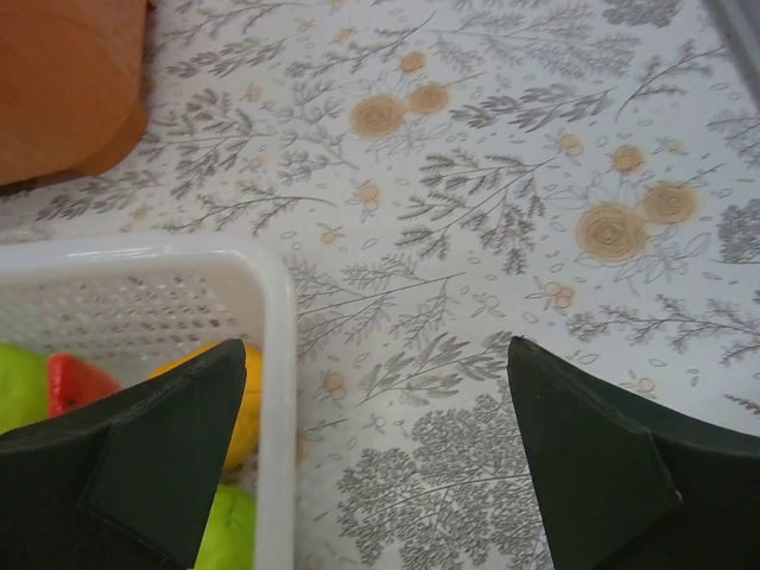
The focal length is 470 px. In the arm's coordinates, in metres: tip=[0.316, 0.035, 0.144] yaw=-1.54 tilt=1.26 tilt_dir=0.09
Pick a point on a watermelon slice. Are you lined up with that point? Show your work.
Watermelon slice: at (77, 382)
Spot straight below the gripper: (419, 407)
Gap right in the image ≈ -0.168 m
Gap up in the image ≈ 0.006 m
Image right, in the arm's axes = (cos(yaw), sin(yaw)) = (cos(-1.54), sin(-1.54)) = (0.031, -1.000)
Image up, in the arm's axes = (-sin(yaw), cos(yaw)) = (1.000, 0.031)
Move = gap right × image right + gap up × image up = -0.168 × (0.031, -1.000) + 0.006 × (1.000, 0.031) = (0.001, 0.168) m
New position = tip + move = (0.316, 0.035) + (0.001, 0.168) = (0.317, 0.203) m
Length of the move = √(0.001² + 0.168²) = 0.168 m
Lined up (within 0.02 m)? 0.168 ≥ 0.02, so no
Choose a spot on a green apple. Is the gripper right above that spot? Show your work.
Green apple: at (228, 540)
Spot straight below the gripper: (419, 407)
Gap right in the image ≈ -0.077 m
Gap up in the image ≈ -0.064 m
Image right, in the arm's axes = (cos(yaw), sin(yaw)) = (cos(-1.54), sin(-1.54)) = (0.031, -1.000)
Image up, in the arm's axes = (-sin(yaw), cos(yaw)) = (1.000, 0.031)
Move = gap right × image right + gap up × image up = -0.077 × (0.031, -1.000) + (-0.064) × (1.000, 0.031) = (-0.066, 0.075) m
New position = tip + move = (0.316, 0.035) + (-0.066, 0.075) = (0.250, 0.110) m
Length of the move = √((-0.066)² + 0.075²) = 0.100 m
Lined up (within 0.02 m)? 0.100 ≥ 0.02, so no
